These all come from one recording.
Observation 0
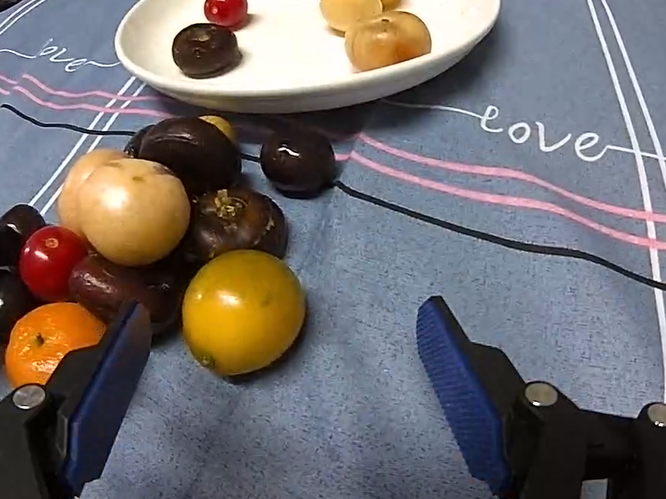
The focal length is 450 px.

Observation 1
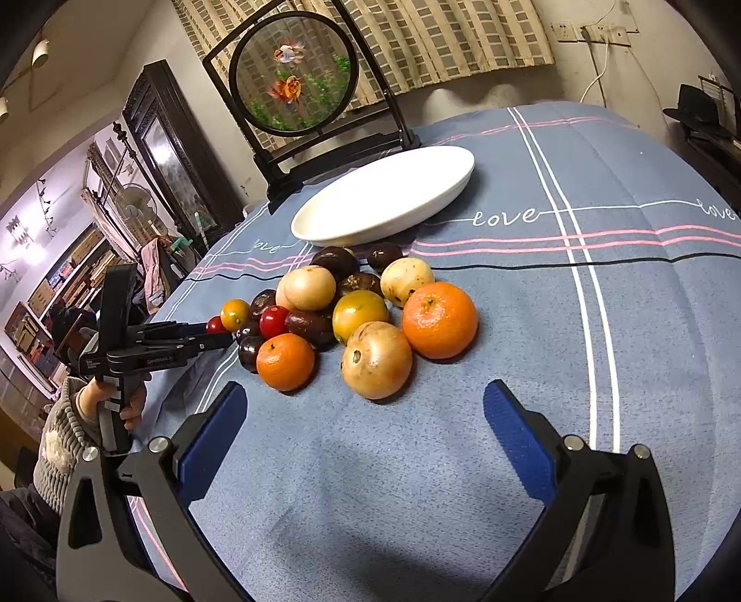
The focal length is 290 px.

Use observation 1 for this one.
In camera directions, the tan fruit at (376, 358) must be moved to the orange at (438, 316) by 33 mm to the right, 22 mm up and 0 mm forward.
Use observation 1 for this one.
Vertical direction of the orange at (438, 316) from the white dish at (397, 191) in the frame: down
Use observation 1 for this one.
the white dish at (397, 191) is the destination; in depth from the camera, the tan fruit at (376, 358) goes farther
